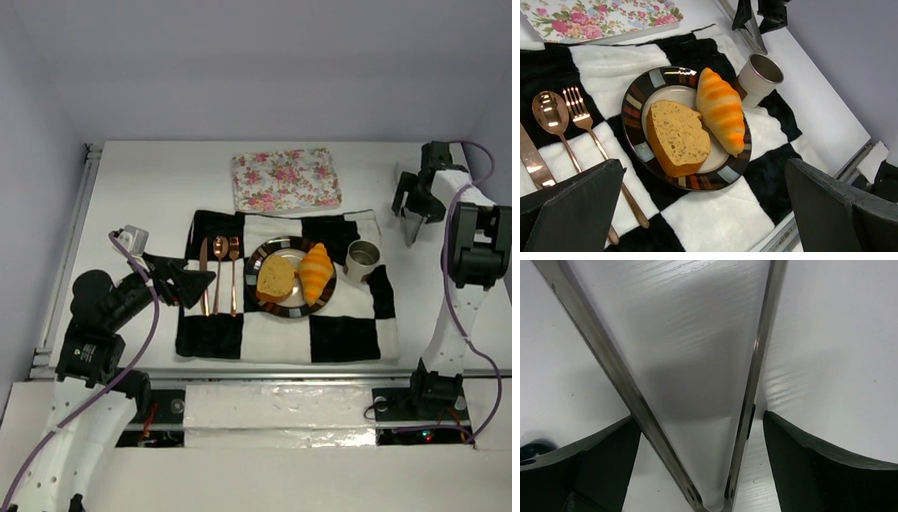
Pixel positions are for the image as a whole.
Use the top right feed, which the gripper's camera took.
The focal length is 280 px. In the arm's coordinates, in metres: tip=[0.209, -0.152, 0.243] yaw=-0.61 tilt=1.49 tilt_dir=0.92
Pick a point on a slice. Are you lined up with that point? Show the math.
Slice: pixel (679, 137)
Where the gripper would land if lowered vertically: (612, 248)
Offset right in the picture ~ 0.061 m
Offset up in the picture ~ 0.152 m
Picture right, in the arm's axes = (cos(yaw), sin(yaw)) = (cos(-0.61), sin(-0.61)) = (0.820, -0.573)
Picture up, in the arm's axes = (-sin(yaw), cos(yaw)) = (0.573, 0.820)
Move = offset right * picture right + offset up * picture up = 0.061 * (0.820, -0.573) + 0.152 * (0.573, 0.820) = (0.137, 0.090) m
Target = tip + move = (0.209, -0.152) + (0.137, 0.090) = (0.346, -0.062) m
Length of the move = sqrt(0.137**2 + 0.090**2) = 0.164 m
Lined up (within 0.02 m)? 0.164 >= 0.02, so no
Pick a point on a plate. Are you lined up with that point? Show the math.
Plate: pixel (632, 112)
Where the gripper would land if lowered vertically: (612, 248)
Offset right in the picture ~ -0.009 m (measured parallel to the ground, though from here the point appears right of the landing spot)
Offset up in the picture ~ 0.183 m
Picture right, in the arm's axes = (cos(yaw), sin(yaw)) = (cos(-0.61), sin(-0.61)) = (0.820, -0.573)
Picture up, in the arm's axes = (-sin(yaw), cos(yaw)) = (0.573, 0.820)
Move = offset right * picture right + offset up * picture up = -0.009 * (0.820, -0.573) + 0.183 * (0.573, 0.820) = (0.097, 0.155) m
Target = tip + move = (0.209, -0.152) + (0.097, 0.155) = (0.306, 0.003) m
Length of the move = sqrt(0.097**2 + 0.155**2) = 0.183 m
Lined up (within 0.02 m)? 0.183 >= 0.02, so no
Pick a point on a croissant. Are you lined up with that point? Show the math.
Croissant: pixel (720, 108)
Where the gripper would land if lowered vertically: (612, 248)
Offset right in the picture ~ 0.116 m
Offset up in the picture ~ 0.210 m
Picture right, in the arm's axes = (cos(yaw), sin(yaw)) = (cos(-0.61), sin(-0.61)) = (0.820, -0.573)
Picture up, in the arm's axes = (-sin(yaw), cos(yaw)) = (0.573, 0.820)
Move = offset right * picture right + offset up * picture up = 0.116 * (0.820, -0.573) + 0.210 * (0.573, 0.820) = (0.215, 0.106) m
Target = tip + move = (0.209, -0.152) + (0.215, 0.106) = (0.424, -0.046) m
Length of the move = sqrt(0.215**2 + 0.106**2) = 0.240 m
Lined up (within 0.02 m)? 0.240 >= 0.02, so no
